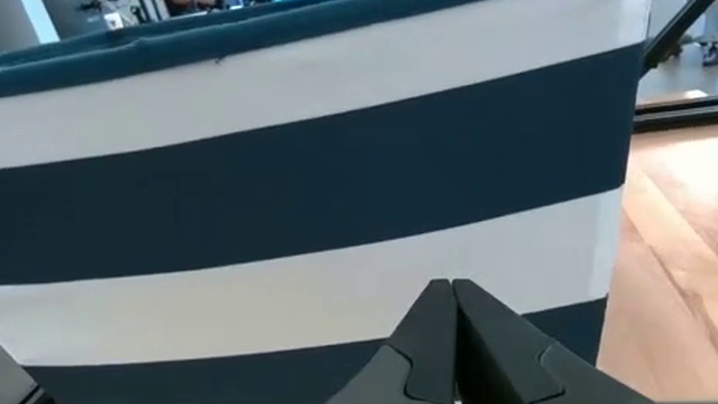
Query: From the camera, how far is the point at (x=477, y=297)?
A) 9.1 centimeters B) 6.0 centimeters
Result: A
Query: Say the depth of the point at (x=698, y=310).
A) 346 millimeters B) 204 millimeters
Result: A
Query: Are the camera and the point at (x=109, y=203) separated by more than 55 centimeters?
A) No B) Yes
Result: A
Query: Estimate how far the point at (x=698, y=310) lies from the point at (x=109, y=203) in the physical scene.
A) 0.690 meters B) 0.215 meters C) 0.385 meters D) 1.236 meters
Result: C
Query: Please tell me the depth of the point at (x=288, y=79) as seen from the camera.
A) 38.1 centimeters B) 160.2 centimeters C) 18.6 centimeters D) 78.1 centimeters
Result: C
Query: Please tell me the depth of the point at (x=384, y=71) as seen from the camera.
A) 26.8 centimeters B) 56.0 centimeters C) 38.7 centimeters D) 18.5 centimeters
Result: D
